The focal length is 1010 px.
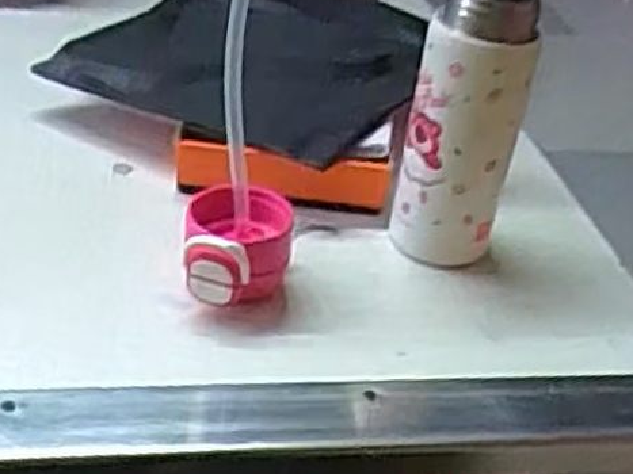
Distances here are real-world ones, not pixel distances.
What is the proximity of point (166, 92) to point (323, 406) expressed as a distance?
30.1cm

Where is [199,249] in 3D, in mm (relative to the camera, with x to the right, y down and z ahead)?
(-68, 8, 591)

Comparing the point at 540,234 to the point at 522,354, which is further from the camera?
the point at 540,234

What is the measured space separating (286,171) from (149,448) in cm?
24.7

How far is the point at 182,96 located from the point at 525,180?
0.29 meters

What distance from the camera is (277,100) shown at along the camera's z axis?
2.647 ft

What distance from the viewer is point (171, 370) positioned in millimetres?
568

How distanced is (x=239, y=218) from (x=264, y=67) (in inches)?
7.89

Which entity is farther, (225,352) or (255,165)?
(255,165)

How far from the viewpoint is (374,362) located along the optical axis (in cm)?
59.8

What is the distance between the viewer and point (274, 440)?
0.54m

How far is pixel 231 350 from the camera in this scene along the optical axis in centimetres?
58.8

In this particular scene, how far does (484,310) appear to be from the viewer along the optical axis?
667mm

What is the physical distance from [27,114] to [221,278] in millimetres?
280

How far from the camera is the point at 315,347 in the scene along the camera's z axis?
0.60 metres

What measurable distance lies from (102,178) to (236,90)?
147 mm

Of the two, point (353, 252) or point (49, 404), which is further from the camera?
point (353, 252)

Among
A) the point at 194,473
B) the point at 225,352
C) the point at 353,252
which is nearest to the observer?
the point at 194,473

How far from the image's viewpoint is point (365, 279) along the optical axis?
673 mm

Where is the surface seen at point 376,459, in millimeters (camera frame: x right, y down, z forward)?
(33, 124, 559)

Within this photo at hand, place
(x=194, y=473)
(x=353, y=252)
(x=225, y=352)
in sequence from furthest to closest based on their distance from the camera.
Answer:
(x=353, y=252) > (x=225, y=352) > (x=194, y=473)

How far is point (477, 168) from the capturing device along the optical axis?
0.65 metres

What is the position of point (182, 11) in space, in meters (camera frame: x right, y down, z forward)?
(-0.118, -0.199, 0.904)
